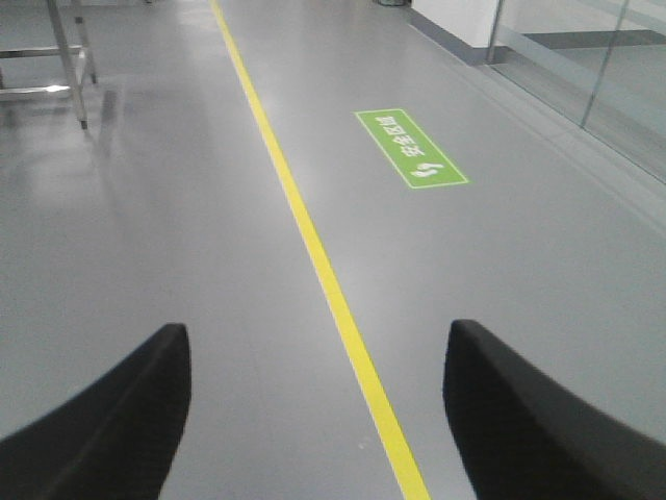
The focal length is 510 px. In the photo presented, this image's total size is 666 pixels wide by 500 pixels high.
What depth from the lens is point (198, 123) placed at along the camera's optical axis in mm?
2538

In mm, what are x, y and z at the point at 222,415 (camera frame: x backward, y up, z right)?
(-1108, -403, -214)

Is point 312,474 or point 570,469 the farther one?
point 312,474

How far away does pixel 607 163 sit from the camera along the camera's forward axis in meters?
2.42

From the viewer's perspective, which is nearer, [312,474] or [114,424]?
[114,424]

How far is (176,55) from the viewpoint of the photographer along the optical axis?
10.849 feet

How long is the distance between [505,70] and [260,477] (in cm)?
300.2

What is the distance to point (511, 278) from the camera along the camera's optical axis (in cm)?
171.5

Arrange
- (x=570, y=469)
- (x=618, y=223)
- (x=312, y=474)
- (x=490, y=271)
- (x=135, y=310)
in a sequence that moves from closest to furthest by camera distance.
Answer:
(x=570, y=469) → (x=312, y=474) → (x=135, y=310) → (x=490, y=271) → (x=618, y=223)

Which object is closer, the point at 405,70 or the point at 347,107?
the point at 347,107

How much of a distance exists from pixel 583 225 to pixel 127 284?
5.407 ft

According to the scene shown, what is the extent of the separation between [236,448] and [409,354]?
0.47 metres

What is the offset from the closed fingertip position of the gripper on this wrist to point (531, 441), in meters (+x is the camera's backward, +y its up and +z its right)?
(0.040, -0.003, 0.032)

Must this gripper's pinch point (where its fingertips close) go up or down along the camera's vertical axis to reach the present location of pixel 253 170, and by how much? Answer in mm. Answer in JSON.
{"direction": "up", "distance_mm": 250}

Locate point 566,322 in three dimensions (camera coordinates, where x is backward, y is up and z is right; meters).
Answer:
(-1.564, -0.287, 0.738)

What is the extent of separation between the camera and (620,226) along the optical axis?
6.559 feet

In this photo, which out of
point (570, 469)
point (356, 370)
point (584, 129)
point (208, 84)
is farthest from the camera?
point (208, 84)

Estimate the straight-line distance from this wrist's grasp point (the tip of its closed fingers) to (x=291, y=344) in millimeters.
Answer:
1193

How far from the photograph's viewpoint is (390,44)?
3729 mm

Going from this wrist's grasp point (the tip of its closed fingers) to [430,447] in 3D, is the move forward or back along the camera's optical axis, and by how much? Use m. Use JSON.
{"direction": "forward", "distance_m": 0.969}

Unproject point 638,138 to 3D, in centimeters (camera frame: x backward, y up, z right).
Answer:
(-241.4, 41.6, 147.2)

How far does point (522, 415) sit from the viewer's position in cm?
8.4

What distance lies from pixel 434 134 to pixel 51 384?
199.7cm

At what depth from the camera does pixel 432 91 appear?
3037mm

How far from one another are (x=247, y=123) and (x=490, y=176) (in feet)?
3.91

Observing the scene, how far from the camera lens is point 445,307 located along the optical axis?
1.59 metres

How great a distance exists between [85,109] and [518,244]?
2142 millimetres
